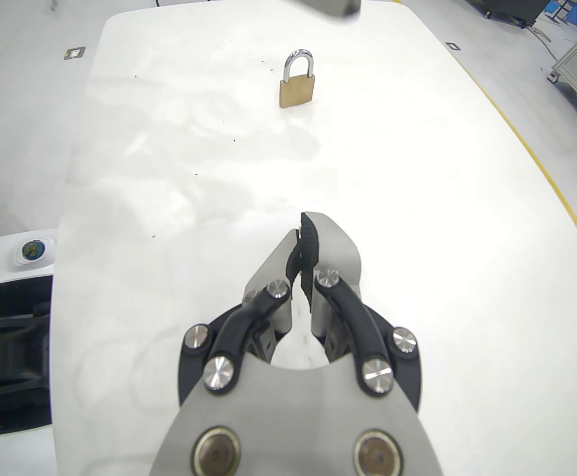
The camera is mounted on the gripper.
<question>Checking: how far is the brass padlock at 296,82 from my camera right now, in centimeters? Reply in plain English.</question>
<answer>In this image, the depth of the brass padlock at 296,82 is roughly 25.3 cm.</answer>
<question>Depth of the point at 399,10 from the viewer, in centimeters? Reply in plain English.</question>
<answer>The z-distance from the camera to the point at 399,10 is 43.0 cm.</answer>
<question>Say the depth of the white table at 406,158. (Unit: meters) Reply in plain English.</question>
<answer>The range from the camera to the white table at 406,158 is 0.263 m.</answer>
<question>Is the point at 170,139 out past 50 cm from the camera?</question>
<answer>No.</answer>
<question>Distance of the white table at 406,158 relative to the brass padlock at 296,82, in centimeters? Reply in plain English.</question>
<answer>A straight line from the brass padlock at 296,82 to the white table at 406,158 would be 16.2 cm long.</answer>
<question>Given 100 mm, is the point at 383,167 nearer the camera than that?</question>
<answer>No.</answer>
